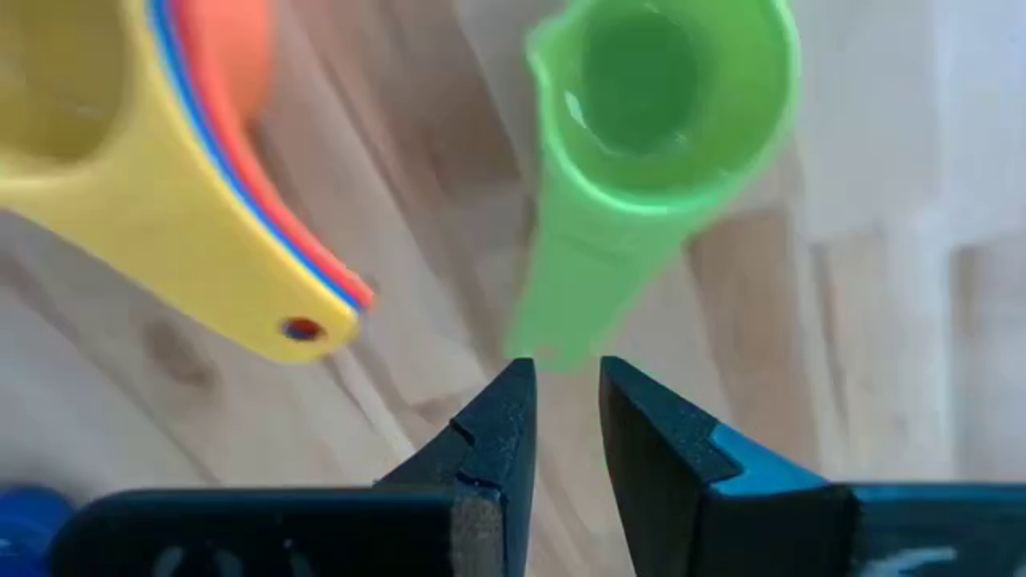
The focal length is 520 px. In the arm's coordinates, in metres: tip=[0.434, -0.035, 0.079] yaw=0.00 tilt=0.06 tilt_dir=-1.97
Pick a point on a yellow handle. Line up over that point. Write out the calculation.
Yellow handle: at (137, 201)
Going straight down, the gripper lands at: (562, 277)
Gap right in the image ~ -0.095 m
Gap up in the image ~ 0.033 m
Image right, in the arm's axes = (cos(yaw), sin(yaw)) = (cos(0.00), sin(0.00)) = (1.000, 0.000)
Image up, in the arm's axes = (-sin(yaw), cos(yaw)) = (0.000, 1.000)
Move = gap right * image right + gap up * image up = -0.095 * (1.000, 0.000) + 0.033 * (0.000, 1.000) = (-0.095, 0.033) m
Goal = tip + move = (0.434, -0.035) + (-0.095, 0.033) = (0.339, -0.002) m
Distance to move = sqrt((-0.095)**2 + 0.033**2) = 0.101 m
Lined up to begin with (within 0.02 m)? 0.101 >= 0.02, so no
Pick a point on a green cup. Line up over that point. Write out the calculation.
Green cup: at (667, 72)
Going straight down, the gripper lands at: (562, 277)
Gap right in the image ~ 0.030 m
Gap up in the image ~ 0.059 m
Image right, in the arm's axes = (cos(yaw), sin(yaw)) = (cos(0.00), sin(0.00)) = (1.000, 0.000)
Image up, in the arm's axes = (-sin(yaw), cos(yaw)) = (0.000, 1.000)
Move = gap right * image right + gap up * image up = 0.030 * (1.000, 0.000) + 0.059 * (0.000, 1.000) = (0.030, 0.059) m
Goal = tip + move = (0.434, -0.035) + (0.030, 0.059) = (0.464, 0.024) m
Distance to move = sqrt(0.030**2 + 0.059**2) = 0.066 m
Lined up to begin with (within 0.02 m)? 0.066 >= 0.02, so no
